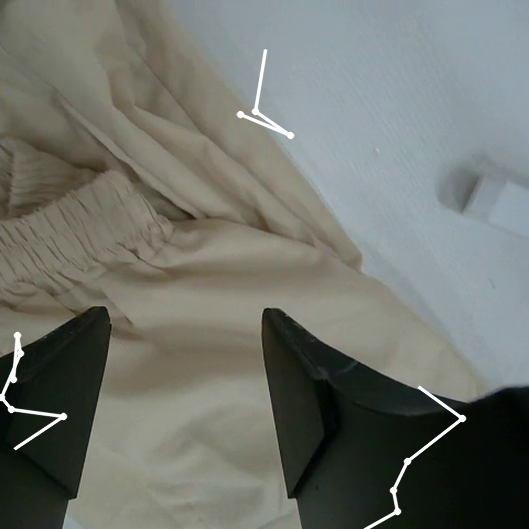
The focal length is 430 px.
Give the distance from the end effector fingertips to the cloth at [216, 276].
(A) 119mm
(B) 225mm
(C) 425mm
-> A
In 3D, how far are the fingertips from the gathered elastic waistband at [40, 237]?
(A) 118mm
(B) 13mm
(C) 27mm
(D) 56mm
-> A
